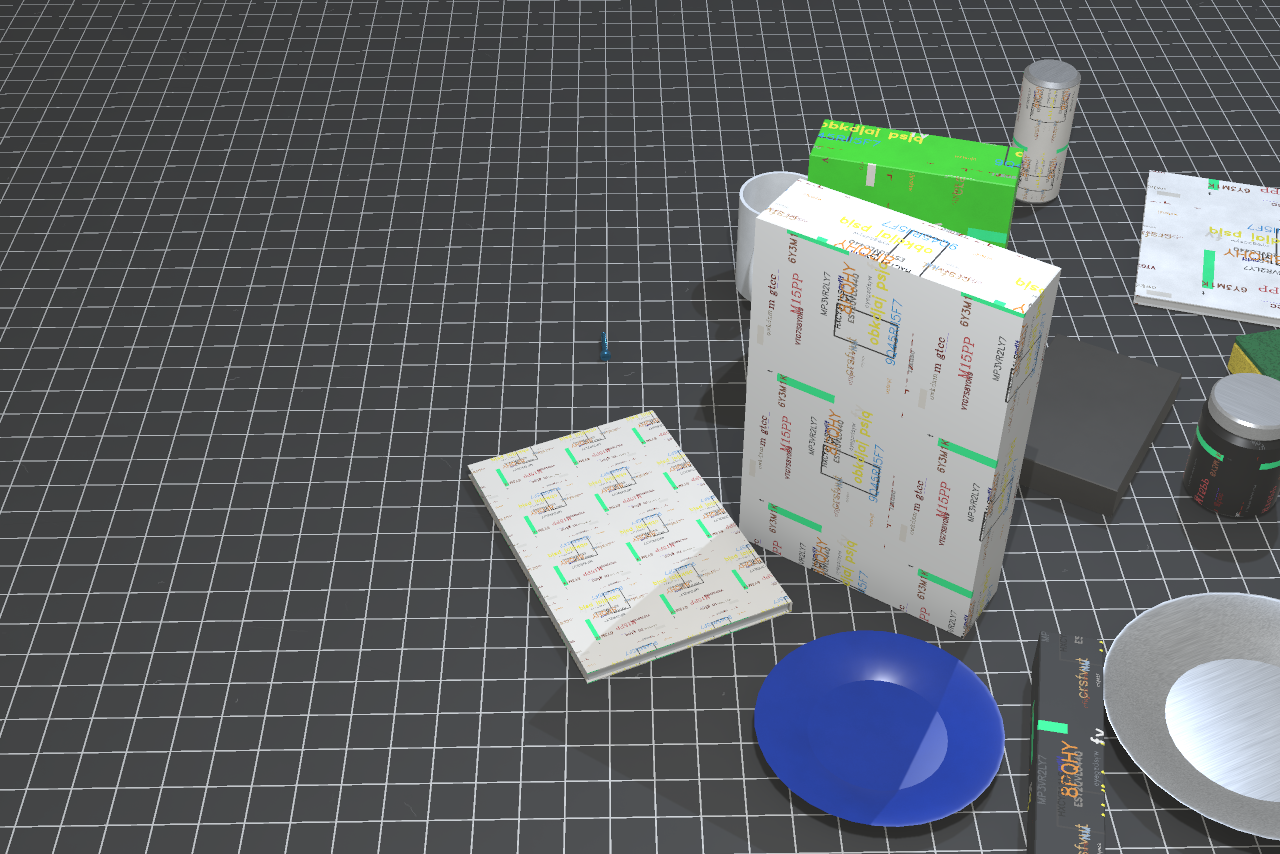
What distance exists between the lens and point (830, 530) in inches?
48.51

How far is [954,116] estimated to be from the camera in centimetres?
177.7

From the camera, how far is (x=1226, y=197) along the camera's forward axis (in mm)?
1641

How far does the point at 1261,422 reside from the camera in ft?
4.111

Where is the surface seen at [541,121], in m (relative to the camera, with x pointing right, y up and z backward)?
(-0.104, 0.323, -1.769)

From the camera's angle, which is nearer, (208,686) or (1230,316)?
(208,686)

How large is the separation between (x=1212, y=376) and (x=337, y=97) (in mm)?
949

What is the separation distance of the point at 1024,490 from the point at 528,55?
0.835 m

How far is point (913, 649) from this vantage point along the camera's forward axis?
1.191 m

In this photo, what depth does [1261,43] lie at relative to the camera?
74.78 inches

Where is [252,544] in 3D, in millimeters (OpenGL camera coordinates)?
(-298, -90, -1290)

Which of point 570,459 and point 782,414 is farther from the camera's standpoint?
point 570,459

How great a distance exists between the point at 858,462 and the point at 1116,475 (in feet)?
0.836

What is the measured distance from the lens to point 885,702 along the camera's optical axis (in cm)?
116.6

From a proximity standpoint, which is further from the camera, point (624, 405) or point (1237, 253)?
point (1237, 253)

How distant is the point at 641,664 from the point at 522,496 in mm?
189

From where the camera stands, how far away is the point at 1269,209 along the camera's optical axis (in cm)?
162.5

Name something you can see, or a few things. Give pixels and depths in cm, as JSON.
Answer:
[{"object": "plate", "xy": [879, 728], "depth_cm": 114.9}, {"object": "box", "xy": [889, 399], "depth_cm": 112.6}]
